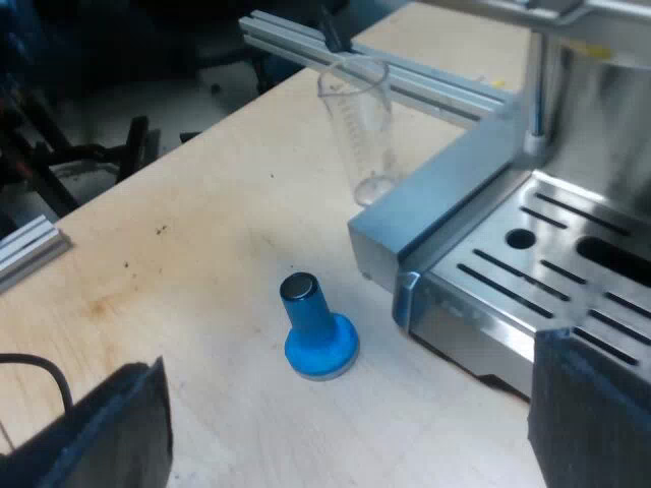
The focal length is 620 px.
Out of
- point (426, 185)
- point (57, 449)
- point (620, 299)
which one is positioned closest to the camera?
point (57, 449)

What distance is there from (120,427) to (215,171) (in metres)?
0.538

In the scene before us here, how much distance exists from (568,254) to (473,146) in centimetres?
13.1

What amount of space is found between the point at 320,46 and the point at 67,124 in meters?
1.846

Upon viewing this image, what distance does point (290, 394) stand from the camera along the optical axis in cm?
41.2

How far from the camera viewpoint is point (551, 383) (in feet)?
0.327

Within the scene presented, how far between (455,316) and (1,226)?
1270 mm

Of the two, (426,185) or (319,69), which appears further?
(319,69)

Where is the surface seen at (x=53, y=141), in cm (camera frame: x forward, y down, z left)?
(193.3, -34.9, 86.7)

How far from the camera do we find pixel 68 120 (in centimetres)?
226.7

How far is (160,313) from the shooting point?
48.8 cm

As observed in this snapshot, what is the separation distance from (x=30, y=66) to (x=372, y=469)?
272 millimetres

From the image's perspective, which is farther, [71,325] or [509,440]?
[71,325]

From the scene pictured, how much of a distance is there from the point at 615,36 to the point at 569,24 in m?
0.017

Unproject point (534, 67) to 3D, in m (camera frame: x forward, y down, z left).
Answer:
(0.368, -0.110, -0.117)

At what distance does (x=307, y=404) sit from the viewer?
1.325 ft

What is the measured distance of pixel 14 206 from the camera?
1.844 meters

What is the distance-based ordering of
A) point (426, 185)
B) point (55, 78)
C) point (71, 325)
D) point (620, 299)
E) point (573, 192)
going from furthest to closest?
1. point (71, 325)
2. point (426, 185)
3. point (573, 192)
4. point (620, 299)
5. point (55, 78)

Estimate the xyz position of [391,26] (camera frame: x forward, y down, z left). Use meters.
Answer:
(0.734, -0.268, -0.066)

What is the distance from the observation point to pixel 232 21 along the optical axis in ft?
4.518

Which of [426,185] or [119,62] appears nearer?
[119,62]

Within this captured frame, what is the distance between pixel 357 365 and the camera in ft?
1.368

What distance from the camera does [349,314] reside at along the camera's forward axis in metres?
0.448
